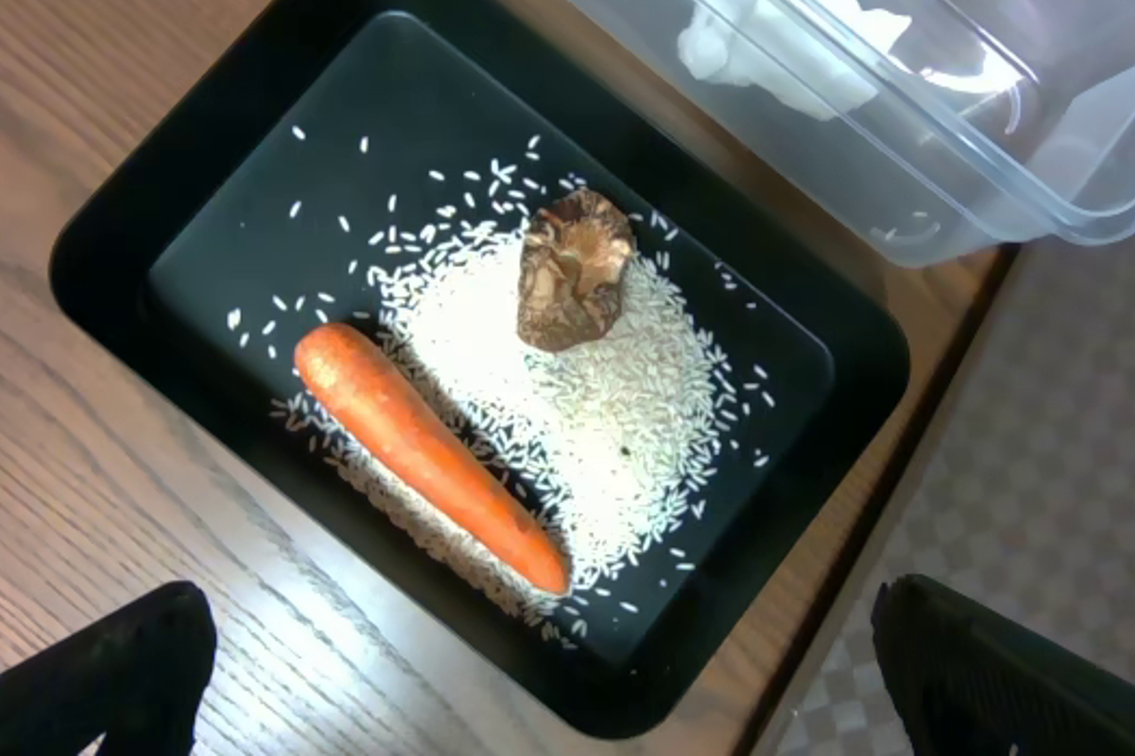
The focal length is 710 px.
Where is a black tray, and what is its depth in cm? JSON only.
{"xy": [384, 59], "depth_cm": 29.4}
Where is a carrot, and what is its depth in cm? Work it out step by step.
Position in the image: (351, 375)
Edges: (308, 335), (564, 591)
Apparent size = √((564 − 308)² + (591 − 335)²) = 362 px
True size ≈ 13.5 cm
Depth = focal length × true size / apparent size = 710 × 13.5 / 362 = 26.5 cm
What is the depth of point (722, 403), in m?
0.288
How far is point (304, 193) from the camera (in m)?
0.287
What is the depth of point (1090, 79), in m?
0.281
